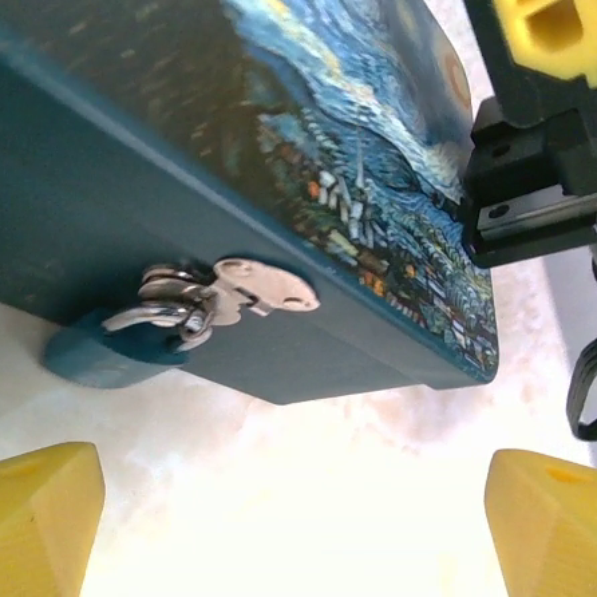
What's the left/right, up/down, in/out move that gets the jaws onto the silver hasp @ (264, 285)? Left 0.6 cm / up 3.0 cm / forward 1.3 cm.
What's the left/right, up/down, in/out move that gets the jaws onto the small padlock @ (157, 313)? Left 2.6 cm / up 2.2 cm / forward 1.8 cm.
